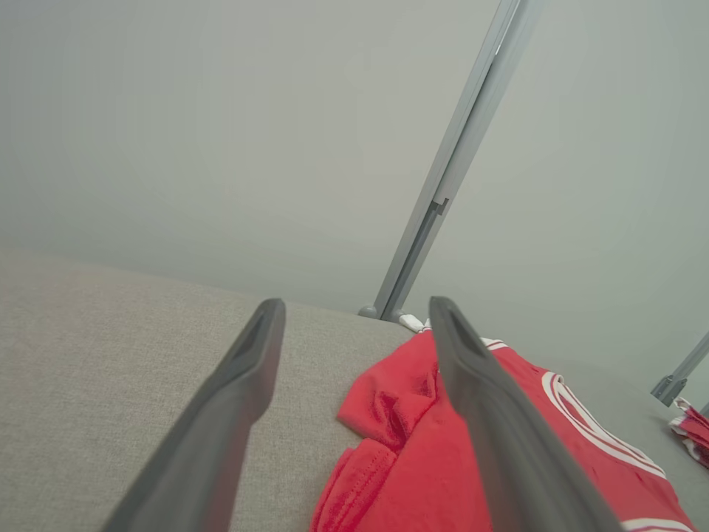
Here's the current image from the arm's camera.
Compute the depth of the point at (x=153, y=387) in camera coordinates. [mm]
Answer:
The depth is 248 millimeters.
I wonder if the point at (x=171, y=273) is further away from the camera than the point at (x=609, y=360).
Answer:
no
The point at (x=461, y=239) or the point at (x=201, y=220): which one is nearer the camera?
Answer:
Pretty sure it's the point at (x=201, y=220).
Distance, the point at (x=628, y=298) to the point at (x=153, y=387) in mm?
Answer:
Looks like 1086 millimeters.
Depth to the point at (x=628, y=298), please. [mm]
Answer:
The point at (x=628, y=298) sits about 919 millimeters away.
How far is the point at (x=394, y=265) from me, looking through this camera in mm?
Answer:
Around 749 millimeters.
Estimate the true distance between the point at (x=609, y=360) and the point at (x=394, y=265). [mm]
Answer:
I get 758 millimeters.
Please compute the straight-line distance between the point at (x=461, y=239) and the point at (x=171, y=273). [mm]
Answer:
That's roughly 564 millimeters.
